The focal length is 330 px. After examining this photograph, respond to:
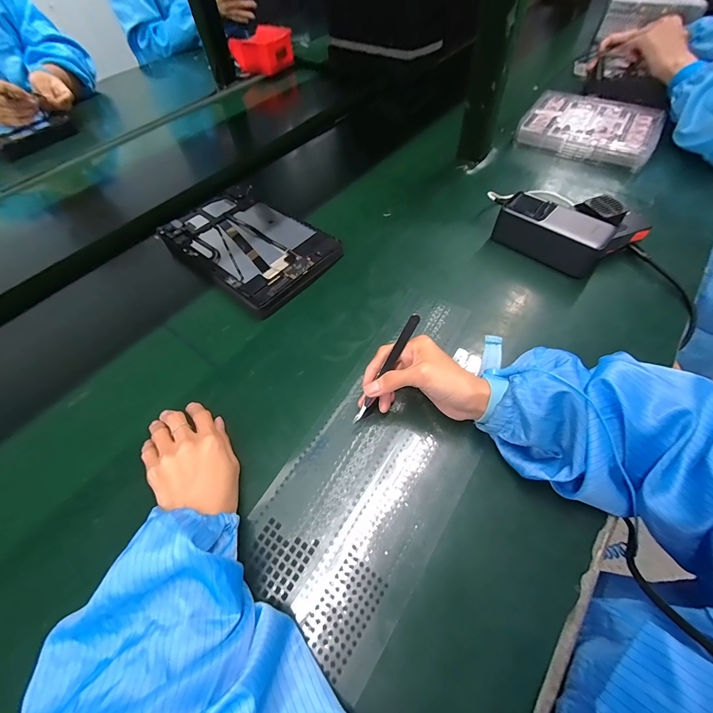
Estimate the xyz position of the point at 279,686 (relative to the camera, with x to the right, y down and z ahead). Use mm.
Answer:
(-51, 218, 217)

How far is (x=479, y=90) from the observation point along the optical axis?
48.3 cm

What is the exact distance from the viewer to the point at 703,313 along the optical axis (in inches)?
26.48

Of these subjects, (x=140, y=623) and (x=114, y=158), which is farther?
(x=114, y=158)

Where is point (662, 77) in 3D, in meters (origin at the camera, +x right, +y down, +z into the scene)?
(0.536, -0.490, 0.574)

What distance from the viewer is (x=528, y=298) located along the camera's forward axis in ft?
1.315

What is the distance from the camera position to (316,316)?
1.312 feet

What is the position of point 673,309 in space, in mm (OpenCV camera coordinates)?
(368, -55, 379)

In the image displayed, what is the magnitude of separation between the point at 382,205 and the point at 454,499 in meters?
0.451

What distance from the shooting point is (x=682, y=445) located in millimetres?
237

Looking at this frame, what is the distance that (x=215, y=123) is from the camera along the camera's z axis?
1.107 metres

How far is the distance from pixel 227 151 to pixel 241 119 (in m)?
0.337

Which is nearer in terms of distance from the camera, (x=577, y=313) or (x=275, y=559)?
(x=275, y=559)

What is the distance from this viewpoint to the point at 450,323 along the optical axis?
382 millimetres

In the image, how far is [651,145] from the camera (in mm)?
514

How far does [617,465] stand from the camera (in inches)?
10.16

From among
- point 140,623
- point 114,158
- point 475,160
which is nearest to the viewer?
point 140,623

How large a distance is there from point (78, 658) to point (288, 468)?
17.5 centimetres

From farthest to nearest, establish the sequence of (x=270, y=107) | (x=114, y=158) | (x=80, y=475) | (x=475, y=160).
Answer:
1. (x=114, y=158)
2. (x=270, y=107)
3. (x=475, y=160)
4. (x=80, y=475)

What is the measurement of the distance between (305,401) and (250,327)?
12.9cm

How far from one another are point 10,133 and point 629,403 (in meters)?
1.175

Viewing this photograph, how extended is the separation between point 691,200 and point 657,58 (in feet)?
0.922

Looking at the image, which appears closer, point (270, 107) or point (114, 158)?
point (270, 107)
